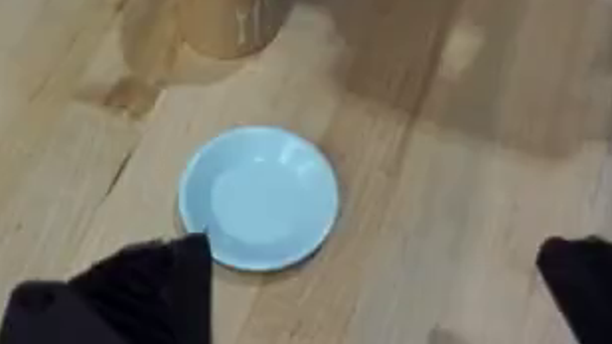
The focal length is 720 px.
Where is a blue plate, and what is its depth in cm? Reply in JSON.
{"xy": [259, 197], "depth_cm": 36.5}
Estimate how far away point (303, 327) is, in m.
0.337
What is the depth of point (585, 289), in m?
0.159
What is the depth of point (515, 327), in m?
0.334
